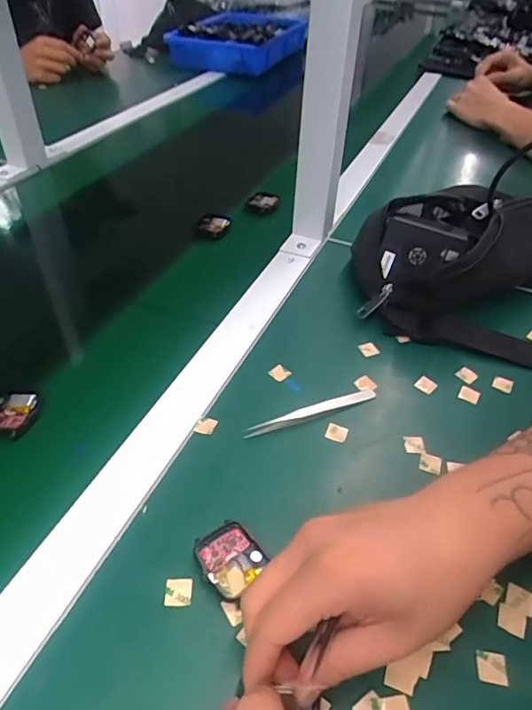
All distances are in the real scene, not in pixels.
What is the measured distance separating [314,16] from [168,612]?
1.733ft

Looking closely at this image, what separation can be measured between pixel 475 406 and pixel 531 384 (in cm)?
6.3

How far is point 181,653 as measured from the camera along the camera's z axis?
0.909 ft

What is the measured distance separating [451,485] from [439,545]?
56 millimetres

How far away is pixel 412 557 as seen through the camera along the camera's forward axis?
232 mm

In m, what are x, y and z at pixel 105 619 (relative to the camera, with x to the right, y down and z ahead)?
(-0.091, 0.149, 0.283)

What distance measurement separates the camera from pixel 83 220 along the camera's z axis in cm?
148.0

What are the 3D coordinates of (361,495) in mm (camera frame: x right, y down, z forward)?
(67, 99, 355)

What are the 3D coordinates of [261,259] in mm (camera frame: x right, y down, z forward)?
(-7, -142, 749)

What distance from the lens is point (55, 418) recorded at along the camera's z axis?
41.28 inches

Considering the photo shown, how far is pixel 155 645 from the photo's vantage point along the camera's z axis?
10.99 inches

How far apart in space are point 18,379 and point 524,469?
96.2 cm

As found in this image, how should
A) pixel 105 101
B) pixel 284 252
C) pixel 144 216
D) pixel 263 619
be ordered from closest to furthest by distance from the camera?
pixel 263 619
pixel 284 252
pixel 105 101
pixel 144 216

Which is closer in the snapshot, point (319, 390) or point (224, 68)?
point (319, 390)

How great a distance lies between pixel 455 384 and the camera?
1.443 ft

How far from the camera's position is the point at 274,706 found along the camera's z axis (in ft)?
0.648

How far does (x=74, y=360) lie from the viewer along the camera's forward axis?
3.287 ft

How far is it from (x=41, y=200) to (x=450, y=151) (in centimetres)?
73.1

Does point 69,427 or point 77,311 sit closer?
point 77,311

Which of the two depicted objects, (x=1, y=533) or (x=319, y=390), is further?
(x=1, y=533)

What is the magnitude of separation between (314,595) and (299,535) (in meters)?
0.034

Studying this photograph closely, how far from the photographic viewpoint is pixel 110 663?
27.1 cm

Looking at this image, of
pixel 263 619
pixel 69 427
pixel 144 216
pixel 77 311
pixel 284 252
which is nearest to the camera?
pixel 263 619
